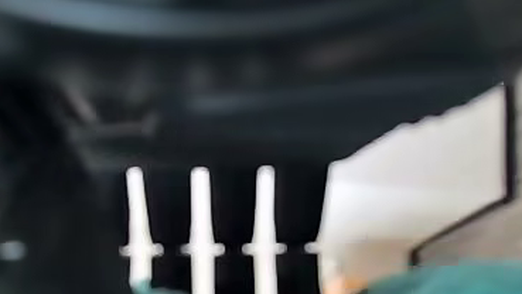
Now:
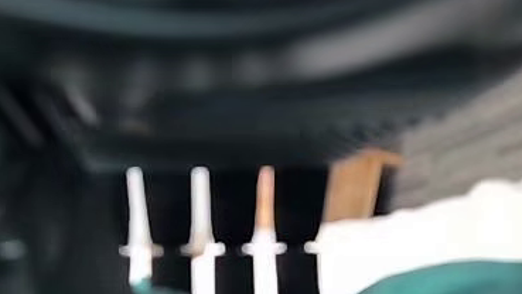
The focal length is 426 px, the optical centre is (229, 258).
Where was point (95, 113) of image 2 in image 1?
on the gripper
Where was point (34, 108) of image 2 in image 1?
on the gripper
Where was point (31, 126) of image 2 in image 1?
on the gripper
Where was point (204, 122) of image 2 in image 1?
on the gripper
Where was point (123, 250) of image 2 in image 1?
on the gripper
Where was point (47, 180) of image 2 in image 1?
on the gripper
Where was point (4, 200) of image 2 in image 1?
on the gripper
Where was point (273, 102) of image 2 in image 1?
on the gripper
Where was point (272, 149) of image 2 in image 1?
on the gripper
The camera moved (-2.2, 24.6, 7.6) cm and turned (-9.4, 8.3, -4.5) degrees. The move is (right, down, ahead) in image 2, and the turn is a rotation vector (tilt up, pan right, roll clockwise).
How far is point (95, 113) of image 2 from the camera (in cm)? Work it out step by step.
In image 1: it moves with the camera, so can't triangulate
Depth by eye ≈ 6.9 cm
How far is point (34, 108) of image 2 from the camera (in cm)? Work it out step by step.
In image 1: it moves with the camera, so can't triangulate
Depth by eye ≈ 6.7 cm
